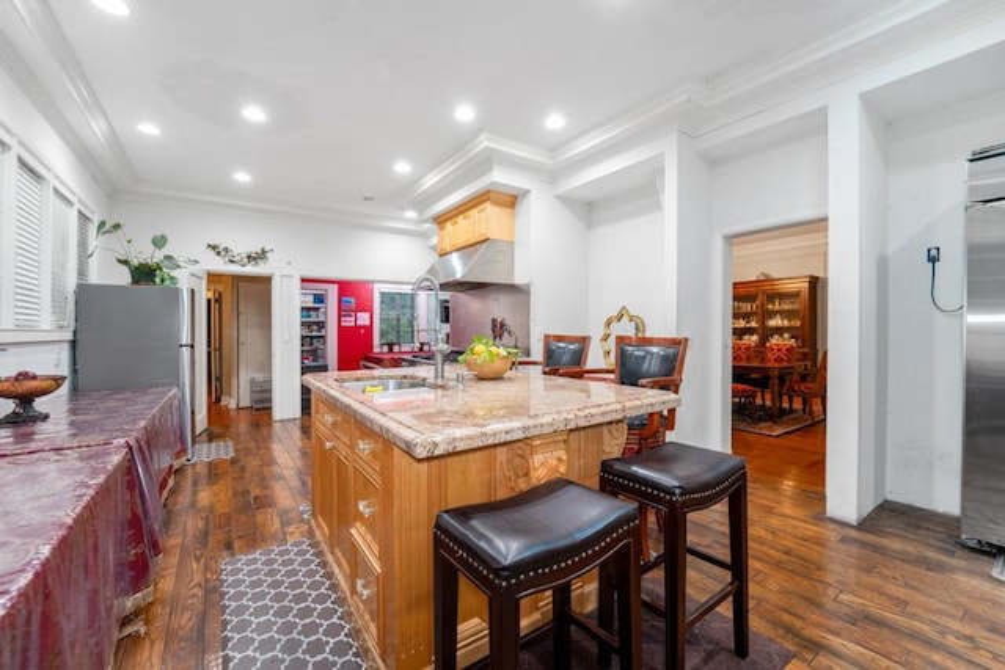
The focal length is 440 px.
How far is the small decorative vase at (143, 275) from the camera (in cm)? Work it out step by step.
Endpoints: (128, 270), (158, 270)
Actual size ≈ 25.6 cm
Size in the image = 158 − 128 = 30 px
Depth = focal length × actual size ÷ size in the image = 440 × 25.6 ÷ 30 = 375.5 cm
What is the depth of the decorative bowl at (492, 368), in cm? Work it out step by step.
Endpoints: (465, 365), (513, 363)
Actual size ≈ 24.6 cm
Size in the image = √((513 − 465)² + (365 − 363)²) = 48 px
Depth = focal length × actual size ÷ size in the image = 440 × 24.6 ÷ 48 = 225.5 cm
